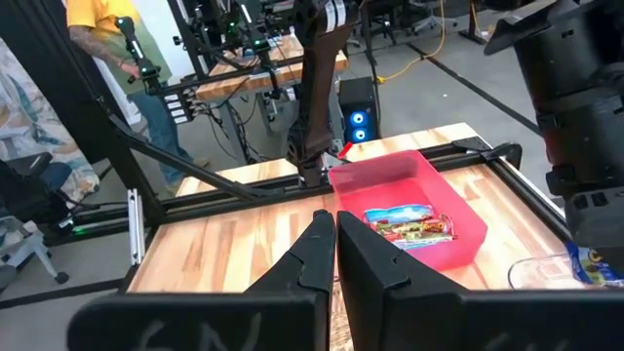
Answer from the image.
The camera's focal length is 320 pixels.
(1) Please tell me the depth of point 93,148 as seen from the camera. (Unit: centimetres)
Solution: ~303.4 cm
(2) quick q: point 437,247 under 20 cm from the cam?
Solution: no
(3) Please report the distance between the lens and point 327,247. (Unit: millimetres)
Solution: ~77 mm
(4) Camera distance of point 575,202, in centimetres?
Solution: ~21.2 cm
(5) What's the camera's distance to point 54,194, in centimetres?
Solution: ~72.2 cm
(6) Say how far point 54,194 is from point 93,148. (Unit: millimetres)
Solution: ~2769 mm
